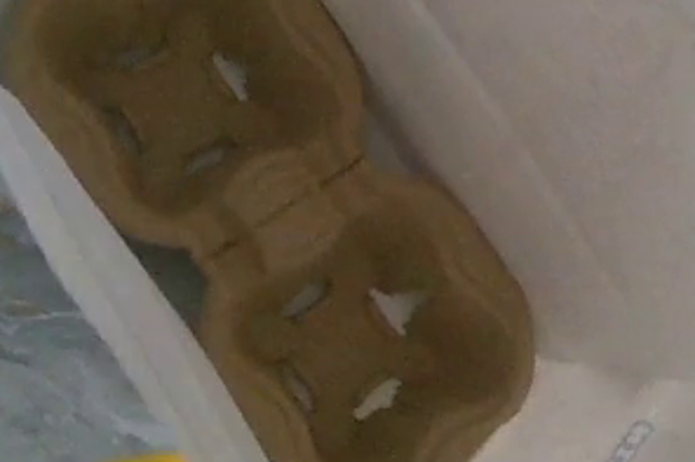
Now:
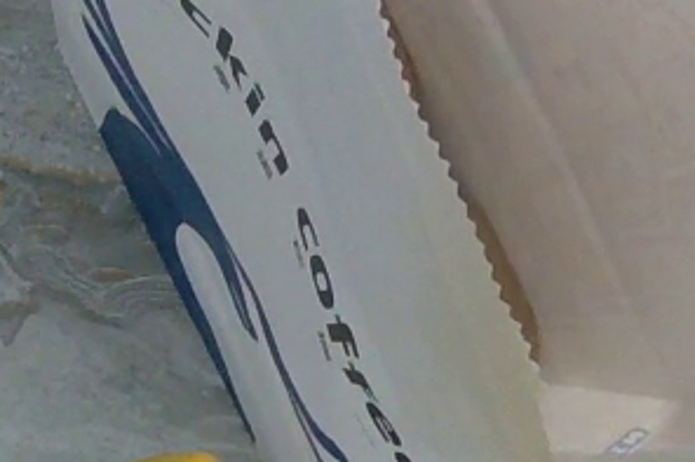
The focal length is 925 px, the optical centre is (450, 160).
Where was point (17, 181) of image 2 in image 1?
out of view
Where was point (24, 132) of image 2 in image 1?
out of view
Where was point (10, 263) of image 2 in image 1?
out of view
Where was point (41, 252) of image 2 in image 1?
out of view
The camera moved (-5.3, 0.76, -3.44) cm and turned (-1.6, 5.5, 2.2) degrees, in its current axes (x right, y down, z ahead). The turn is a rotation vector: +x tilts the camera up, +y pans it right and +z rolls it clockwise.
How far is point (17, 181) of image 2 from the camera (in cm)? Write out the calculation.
In image 1: out of view, so can't triangulate
Depth: about 34.3 cm
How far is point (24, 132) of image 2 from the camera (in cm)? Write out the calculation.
In image 1: out of view, so can't triangulate
Depth: about 34.6 cm
